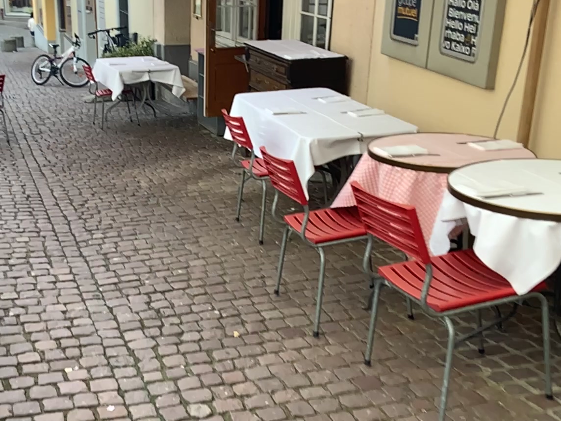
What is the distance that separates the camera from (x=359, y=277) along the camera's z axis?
408cm

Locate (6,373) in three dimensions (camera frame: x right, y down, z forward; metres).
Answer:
(-1.06, 0.63, 2.94)

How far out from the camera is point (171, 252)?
4474 mm

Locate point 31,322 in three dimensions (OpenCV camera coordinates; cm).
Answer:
(-112, 51, 345)

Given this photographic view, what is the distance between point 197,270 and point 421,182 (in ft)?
5.07

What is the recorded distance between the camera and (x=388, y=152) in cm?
348

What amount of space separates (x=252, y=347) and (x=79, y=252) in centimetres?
162

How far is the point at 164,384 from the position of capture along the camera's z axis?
9.60 ft

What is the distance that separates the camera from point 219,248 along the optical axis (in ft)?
14.9

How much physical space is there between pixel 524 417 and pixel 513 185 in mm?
793

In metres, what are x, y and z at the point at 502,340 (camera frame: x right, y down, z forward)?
(0.91, 0.54, 3.33)

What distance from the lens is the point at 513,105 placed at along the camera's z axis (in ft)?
14.6

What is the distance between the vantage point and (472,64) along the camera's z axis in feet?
15.8

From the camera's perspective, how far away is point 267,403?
2.80m

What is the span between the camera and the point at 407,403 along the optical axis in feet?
9.25
